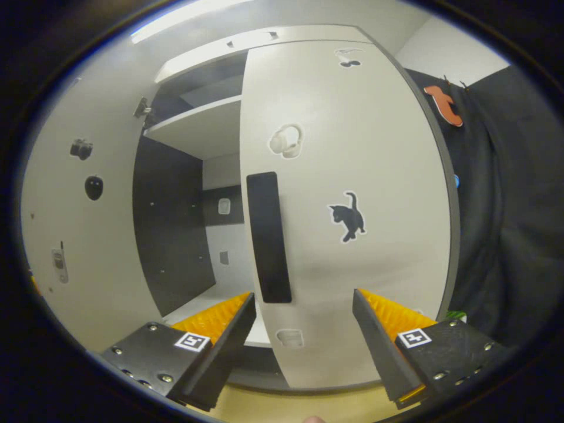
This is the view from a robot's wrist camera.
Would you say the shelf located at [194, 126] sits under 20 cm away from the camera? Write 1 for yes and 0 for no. 0
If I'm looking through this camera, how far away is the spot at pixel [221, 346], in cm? 6.8 cm
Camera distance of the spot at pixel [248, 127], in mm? 209 mm
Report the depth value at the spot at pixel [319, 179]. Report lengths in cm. 19.3 cm
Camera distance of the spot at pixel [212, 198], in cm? 54.0 cm
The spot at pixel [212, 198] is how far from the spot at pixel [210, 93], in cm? 36.7 cm
